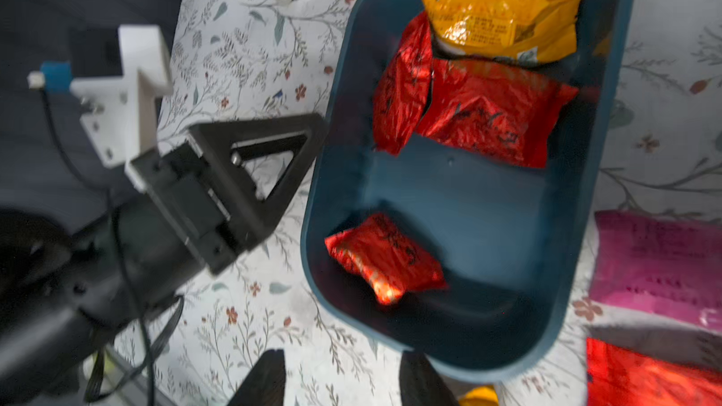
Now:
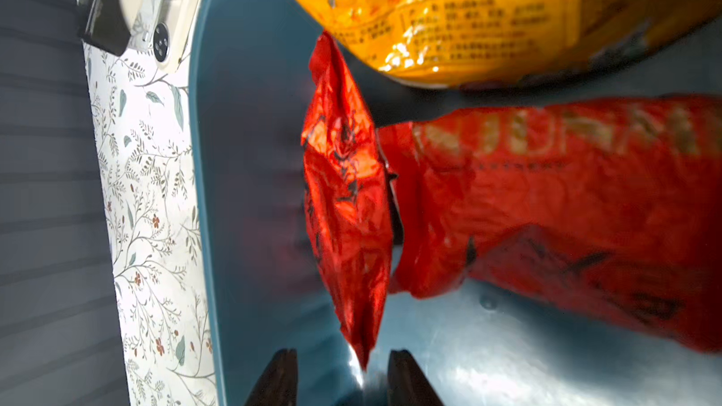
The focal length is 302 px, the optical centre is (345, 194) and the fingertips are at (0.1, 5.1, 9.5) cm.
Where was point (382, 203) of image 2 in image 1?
[425, 89]
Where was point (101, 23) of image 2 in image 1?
out of view
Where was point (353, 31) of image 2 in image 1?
[438, 14]
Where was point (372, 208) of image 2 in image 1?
[420, 89]
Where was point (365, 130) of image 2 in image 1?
[427, 57]
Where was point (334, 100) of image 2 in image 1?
[418, 40]
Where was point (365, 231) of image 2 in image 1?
[414, 97]
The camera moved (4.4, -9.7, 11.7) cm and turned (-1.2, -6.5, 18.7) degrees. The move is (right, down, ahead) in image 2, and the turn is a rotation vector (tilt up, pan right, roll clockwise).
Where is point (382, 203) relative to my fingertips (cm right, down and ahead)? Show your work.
Match in image 1: (425, 89)
Lens distortion: small, but non-square pixels can throw off triangulation
Estimated depth ≈ 8.7 cm
Right of the camera = (x − centre x) × depth ÷ focal length = (382 − 345) × 8.7 ÷ 302 = 1.1 cm
Down from the camera = (y − centre y) × depth ÷ focal length = (203 − 194) × 8.7 ÷ 302 = 0.3 cm
Offset = (right, down, depth) − fingertips = (1.1, 0.3, 8.7) − (0.1, 5.1, 9.5) = (1.0, -4.8, -0.8) cm
Between the fingers? no
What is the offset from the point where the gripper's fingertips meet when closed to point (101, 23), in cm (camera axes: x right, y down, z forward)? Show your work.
Match in image 1: out of view, so can't triangulate
Estimated depth ≈ 20.2 cm
Right of the camera ≈ -16.4 cm
Down from the camera ≈ -10.7 cm
Offset = (right, down, depth) − fingertips = (-16.4, -10.7, 20.2) − (0.1, 5.1, 9.5) = (-16.5, -15.8, 10.7) cm
Between the fingers? no
